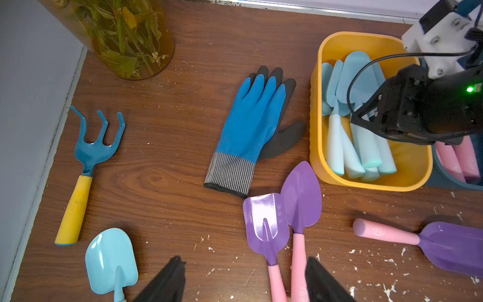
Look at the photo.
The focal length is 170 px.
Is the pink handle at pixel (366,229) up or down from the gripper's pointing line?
down
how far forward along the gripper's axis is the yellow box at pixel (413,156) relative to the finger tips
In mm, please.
179
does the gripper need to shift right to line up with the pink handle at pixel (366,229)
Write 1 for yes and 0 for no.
1
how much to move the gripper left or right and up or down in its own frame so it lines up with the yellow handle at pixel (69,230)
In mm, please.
left by 272, then down by 119
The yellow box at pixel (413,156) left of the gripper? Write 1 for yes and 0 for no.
0
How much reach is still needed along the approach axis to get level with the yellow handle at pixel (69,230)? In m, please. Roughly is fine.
0.13
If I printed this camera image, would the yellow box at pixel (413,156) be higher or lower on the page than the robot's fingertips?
higher
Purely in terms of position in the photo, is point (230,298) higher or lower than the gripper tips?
lower
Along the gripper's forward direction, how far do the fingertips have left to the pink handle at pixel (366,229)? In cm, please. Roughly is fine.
13
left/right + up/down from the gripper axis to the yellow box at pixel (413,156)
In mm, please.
right by 269, then down by 22
